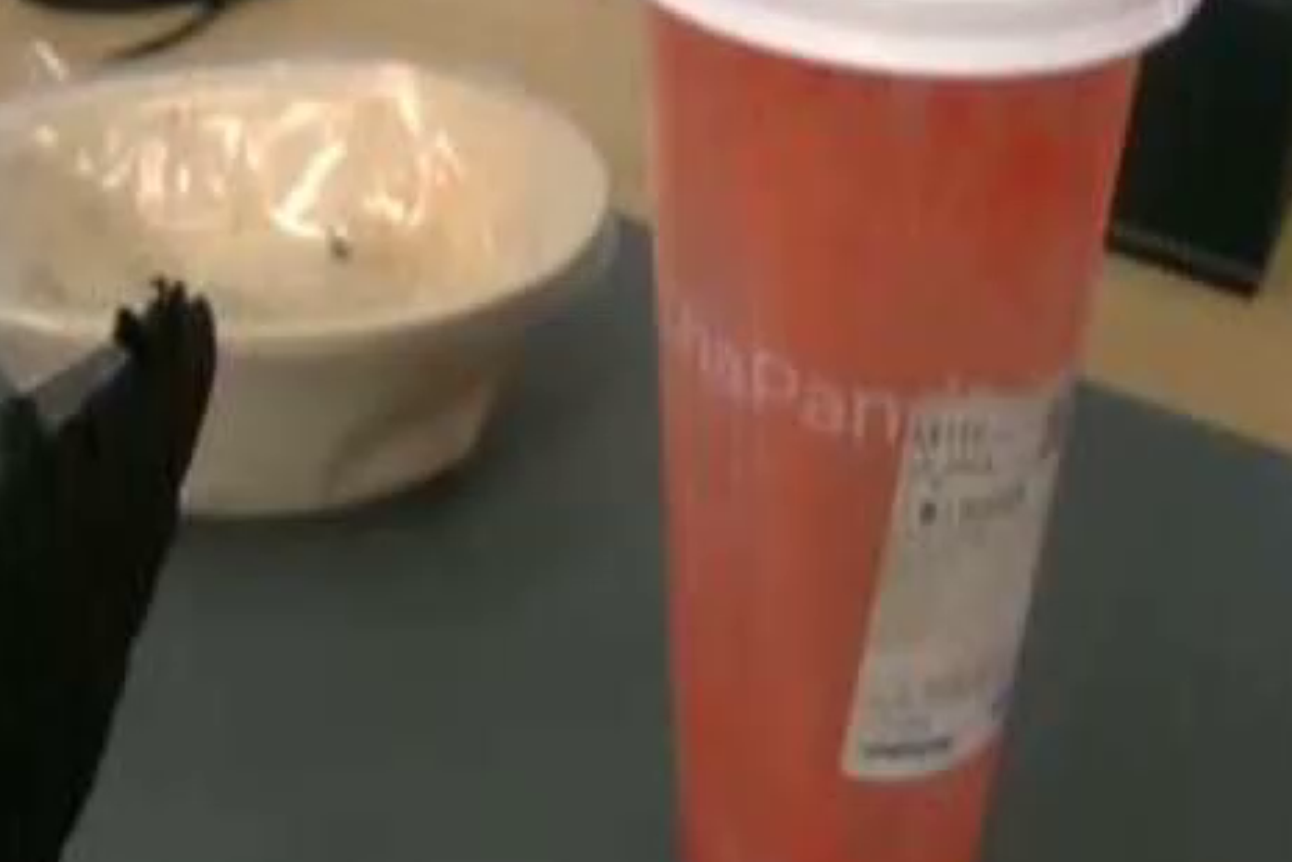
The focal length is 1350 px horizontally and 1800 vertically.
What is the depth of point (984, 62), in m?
0.179
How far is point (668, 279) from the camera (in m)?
0.221
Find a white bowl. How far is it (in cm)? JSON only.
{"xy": [376, 218], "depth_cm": 45.0}
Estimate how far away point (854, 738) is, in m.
0.228
